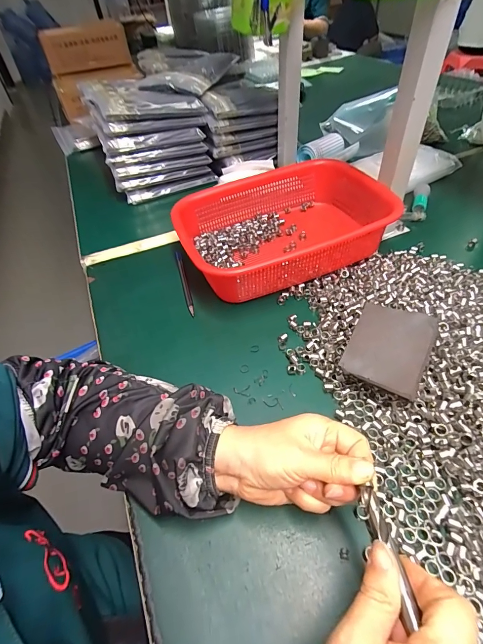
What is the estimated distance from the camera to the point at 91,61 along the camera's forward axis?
4.117 ft

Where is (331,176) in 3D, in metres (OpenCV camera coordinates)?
(0.143, -0.233, 0.541)

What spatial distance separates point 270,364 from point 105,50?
1.403 metres

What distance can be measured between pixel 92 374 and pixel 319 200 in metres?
0.456

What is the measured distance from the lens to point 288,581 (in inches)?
9.80

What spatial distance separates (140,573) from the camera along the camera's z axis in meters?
0.257

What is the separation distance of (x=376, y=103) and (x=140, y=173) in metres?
0.528

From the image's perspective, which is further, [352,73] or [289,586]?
[352,73]

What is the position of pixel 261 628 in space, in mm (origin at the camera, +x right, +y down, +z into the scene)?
(14, 210, 232)

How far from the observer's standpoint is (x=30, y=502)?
289 millimetres

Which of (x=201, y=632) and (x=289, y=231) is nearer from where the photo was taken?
(x=201, y=632)

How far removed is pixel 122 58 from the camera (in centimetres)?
129.4

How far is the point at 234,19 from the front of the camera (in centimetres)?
53.9

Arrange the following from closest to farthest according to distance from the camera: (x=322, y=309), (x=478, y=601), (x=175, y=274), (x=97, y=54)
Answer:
(x=478, y=601) → (x=322, y=309) → (x=175, y=274) → (x=97, y=54)

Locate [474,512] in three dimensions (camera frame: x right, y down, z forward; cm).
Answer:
(18.3, 15.0, 26.5)

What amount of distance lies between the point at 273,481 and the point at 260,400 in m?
0.121

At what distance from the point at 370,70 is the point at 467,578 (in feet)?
5.156

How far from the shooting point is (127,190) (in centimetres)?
67.2

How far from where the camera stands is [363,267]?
1.508 feet

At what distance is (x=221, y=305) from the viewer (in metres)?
0.455

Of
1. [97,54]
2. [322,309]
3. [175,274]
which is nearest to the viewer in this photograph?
[322,309]

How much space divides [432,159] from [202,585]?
2.367 ft
